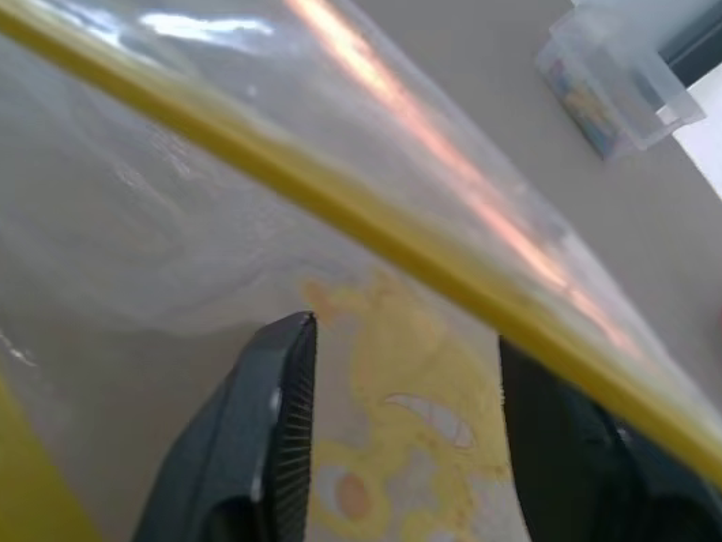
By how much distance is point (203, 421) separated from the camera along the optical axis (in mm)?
64

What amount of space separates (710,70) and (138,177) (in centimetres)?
79.5

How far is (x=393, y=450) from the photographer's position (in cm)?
12.0

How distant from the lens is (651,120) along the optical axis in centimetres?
41.2

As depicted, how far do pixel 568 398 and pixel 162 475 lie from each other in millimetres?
50

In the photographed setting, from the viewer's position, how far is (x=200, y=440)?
62 millimetres

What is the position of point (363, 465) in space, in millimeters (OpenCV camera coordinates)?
(0, 43, 118)

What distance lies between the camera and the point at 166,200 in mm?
114

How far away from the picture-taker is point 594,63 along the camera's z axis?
0.42 meters

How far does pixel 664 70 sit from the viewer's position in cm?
40.4

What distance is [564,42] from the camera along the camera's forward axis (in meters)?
0.36

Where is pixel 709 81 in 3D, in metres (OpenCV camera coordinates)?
(0.456, -0.249, 0.695)

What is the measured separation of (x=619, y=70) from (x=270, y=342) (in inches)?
17.18

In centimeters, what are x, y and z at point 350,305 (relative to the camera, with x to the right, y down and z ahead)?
(-0.2, 0.8, 12.9)

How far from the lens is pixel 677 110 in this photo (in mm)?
399

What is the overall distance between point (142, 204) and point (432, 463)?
0.09 meters
